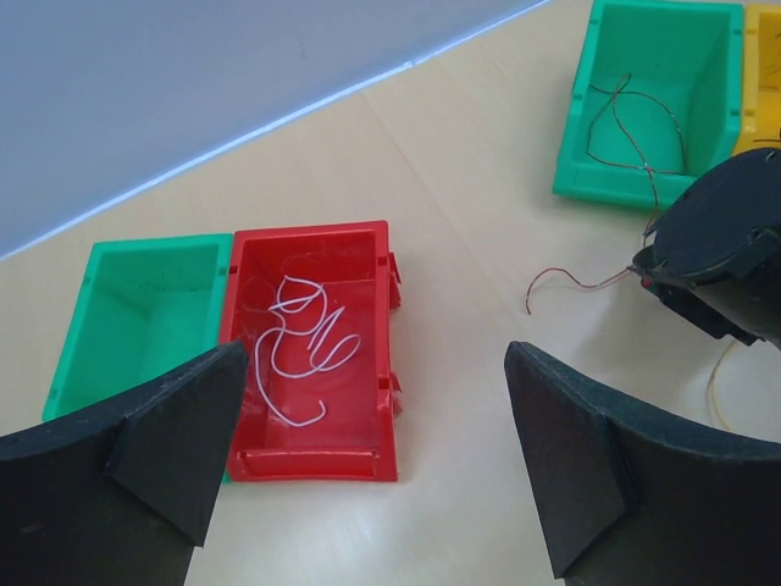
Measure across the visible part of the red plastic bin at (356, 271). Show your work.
Physical size ≈ 17.7 cm
Opposite edges: (309, 227), (309, 477)
Apparent size = 477 - 227 = 250 px
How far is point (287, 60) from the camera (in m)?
0.47
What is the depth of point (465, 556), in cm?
32.6
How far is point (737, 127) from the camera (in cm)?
34.8
